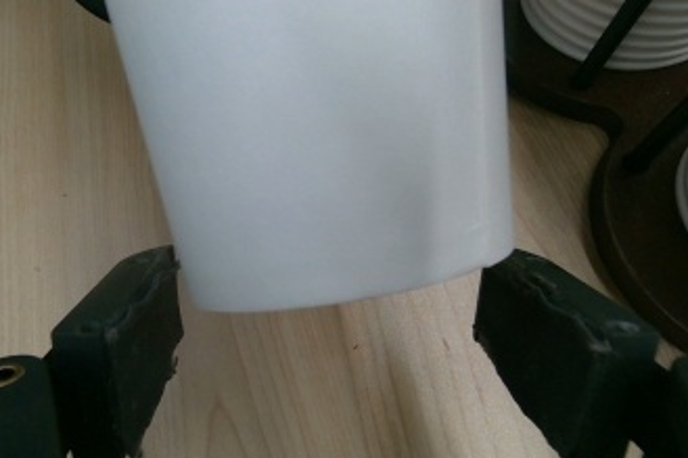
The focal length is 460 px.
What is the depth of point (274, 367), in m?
0.157
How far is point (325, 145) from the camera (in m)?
0.060
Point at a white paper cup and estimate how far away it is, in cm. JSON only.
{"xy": [320, 103], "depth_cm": 5.9}
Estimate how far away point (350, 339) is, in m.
0.157
